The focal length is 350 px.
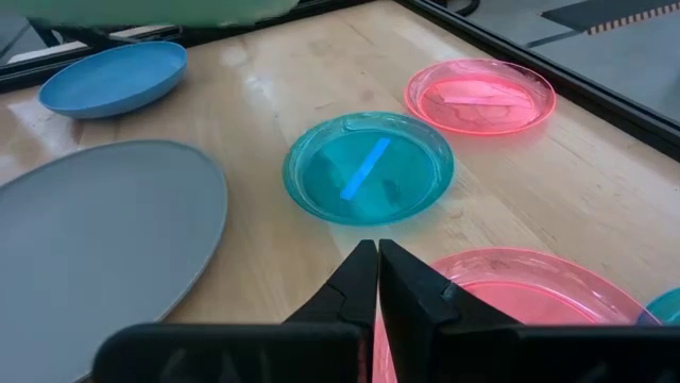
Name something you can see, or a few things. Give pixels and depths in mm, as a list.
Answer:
- pink plate (521, 293): 226 mm
- teal plate (319, 170): 336 mm

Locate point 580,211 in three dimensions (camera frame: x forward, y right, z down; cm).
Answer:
(27.1, 19.0, 1.3)

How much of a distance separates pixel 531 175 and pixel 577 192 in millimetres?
37

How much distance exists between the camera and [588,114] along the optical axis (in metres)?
0.353

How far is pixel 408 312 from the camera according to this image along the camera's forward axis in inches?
2.86

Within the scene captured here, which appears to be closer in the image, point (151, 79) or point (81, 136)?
point (81, 136)

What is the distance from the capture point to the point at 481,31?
0.488 m

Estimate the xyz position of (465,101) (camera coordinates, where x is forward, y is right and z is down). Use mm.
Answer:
(393, 143, -106)

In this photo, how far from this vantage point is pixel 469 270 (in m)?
0.245

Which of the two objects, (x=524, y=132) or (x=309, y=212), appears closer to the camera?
(x=309, y=212)

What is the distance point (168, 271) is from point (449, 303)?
0.836 ft

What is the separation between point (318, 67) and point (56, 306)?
39.9 cm

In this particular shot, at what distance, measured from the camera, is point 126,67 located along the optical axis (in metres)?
0.529

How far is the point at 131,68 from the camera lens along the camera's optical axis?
52.7cm

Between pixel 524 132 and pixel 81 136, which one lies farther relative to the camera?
pixel 81 136

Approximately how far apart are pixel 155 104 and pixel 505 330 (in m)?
0.524

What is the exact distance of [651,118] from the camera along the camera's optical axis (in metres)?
0.315

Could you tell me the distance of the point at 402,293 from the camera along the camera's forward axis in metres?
0.077
